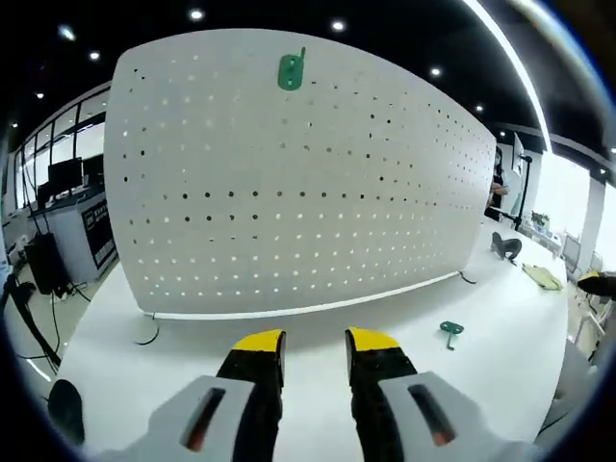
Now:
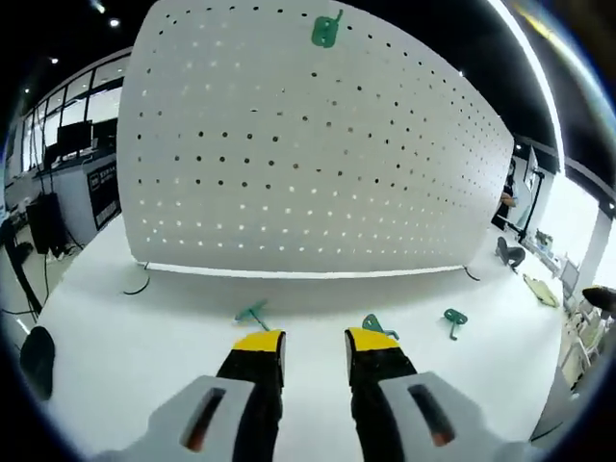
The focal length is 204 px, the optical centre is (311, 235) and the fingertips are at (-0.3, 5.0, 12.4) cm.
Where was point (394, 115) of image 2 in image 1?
[371, 127]
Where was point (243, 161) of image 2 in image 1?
[228, 194]
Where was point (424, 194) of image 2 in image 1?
[412, 201]
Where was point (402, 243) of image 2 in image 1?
[396, 253]
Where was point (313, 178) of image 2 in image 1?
[298, 206]
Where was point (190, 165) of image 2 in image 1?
[177, 203]
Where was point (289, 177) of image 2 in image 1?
[274, 209]
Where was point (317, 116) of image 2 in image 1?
[294, 142]
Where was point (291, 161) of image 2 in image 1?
[274, 190]
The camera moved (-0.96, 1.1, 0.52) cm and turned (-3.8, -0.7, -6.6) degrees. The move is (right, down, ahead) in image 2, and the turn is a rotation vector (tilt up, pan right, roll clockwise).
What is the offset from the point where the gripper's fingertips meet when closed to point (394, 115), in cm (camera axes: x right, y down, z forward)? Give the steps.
Same point in image 1: (371, 127)
Lens distortion: too large to triangulate
Depth ≈ 19.7 cm
Right of the camera ≈ 9.8 cm
Down from the camera ≈ -14.3 cm
From the fingertips = (right, down, depth) − fingertips = (9.8, -14.3, 19.7) − (-0.3, 5.0, 12.4) = (10.1, -19.3, 7.3) cm
Is that point where the fingertips would close? no
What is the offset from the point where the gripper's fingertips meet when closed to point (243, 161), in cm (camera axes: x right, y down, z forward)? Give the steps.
Same point in image 1: (228, 194)
Lens distortion: too large to triangulate
Depth ≈ 19.0 cm
Right of the camera ≈ -6.9 cm
Down from the camera ≈ -7.6 cm
From the fingertips = (right, down, depth) − fingertips = (-6.9, -7.6, 19.0) − (-0.3, 5.0, 12.4) = (-6.6, -12.6, 6.6) cm
Is that point where the fingertips would close? no
